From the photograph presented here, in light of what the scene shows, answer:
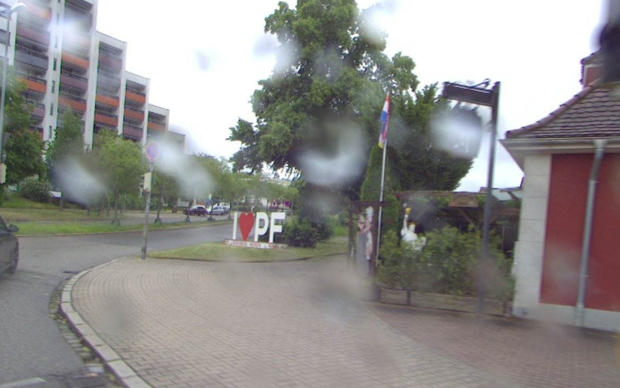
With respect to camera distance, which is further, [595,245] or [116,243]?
[116,243]

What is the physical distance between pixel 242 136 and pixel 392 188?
49.0 ft

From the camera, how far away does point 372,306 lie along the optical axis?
34.5ft

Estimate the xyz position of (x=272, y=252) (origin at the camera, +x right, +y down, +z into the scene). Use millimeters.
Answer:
(-1573, 2398, 22206)

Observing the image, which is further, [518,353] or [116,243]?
[116,243]

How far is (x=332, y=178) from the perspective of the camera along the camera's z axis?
30003mm

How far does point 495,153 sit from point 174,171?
114ft

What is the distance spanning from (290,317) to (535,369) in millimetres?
3838

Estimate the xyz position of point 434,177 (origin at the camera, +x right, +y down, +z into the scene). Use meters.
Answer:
(4.57, -0.56, 19.68)

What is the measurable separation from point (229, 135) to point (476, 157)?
24.0 meters

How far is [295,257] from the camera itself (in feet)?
70.6

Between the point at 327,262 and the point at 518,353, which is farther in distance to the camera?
the point at 327,262

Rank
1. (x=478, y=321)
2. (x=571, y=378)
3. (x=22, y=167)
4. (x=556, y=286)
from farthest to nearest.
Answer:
1. (x=22, y=167)
2. (x=556, y=286)
3. (x=478, y=321)
4. (x=571, y=378)

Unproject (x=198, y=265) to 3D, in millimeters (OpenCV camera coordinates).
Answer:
(-3732, 2287, 17347)

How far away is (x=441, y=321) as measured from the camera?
929 cm

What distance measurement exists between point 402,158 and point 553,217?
9220mm

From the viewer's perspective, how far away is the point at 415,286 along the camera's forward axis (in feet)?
34.9

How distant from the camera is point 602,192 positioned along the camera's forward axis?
31.9 feet

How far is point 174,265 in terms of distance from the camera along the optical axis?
55.5 feet

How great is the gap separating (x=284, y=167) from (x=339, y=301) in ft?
73.0

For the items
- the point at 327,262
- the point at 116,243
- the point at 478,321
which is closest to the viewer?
the point at 478,321

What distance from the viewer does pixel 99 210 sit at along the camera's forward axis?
60.3 metres

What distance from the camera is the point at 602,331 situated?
894 cm
